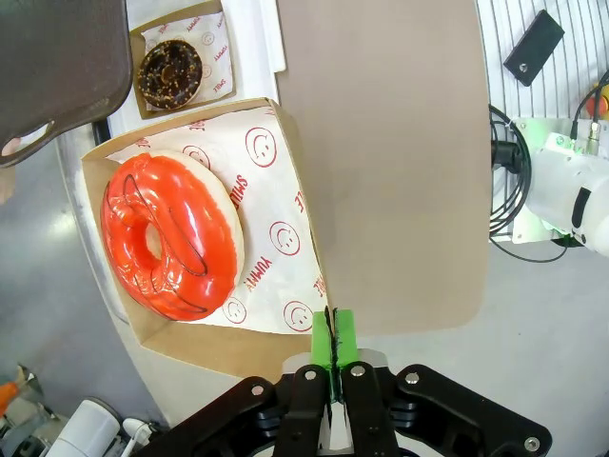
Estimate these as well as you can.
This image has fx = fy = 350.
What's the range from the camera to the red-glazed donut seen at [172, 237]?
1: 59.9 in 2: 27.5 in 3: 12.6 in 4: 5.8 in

4

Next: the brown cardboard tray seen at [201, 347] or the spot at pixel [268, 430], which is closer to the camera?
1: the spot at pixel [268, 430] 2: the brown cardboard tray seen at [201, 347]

1

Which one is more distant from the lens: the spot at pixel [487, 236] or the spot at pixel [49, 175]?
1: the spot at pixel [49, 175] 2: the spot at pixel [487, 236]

1

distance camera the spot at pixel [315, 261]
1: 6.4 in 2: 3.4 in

1

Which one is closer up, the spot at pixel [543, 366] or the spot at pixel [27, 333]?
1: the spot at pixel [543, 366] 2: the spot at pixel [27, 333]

1

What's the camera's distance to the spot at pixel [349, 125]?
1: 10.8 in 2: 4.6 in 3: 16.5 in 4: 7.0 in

3

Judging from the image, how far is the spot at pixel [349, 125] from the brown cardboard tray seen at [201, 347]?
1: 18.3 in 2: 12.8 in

2

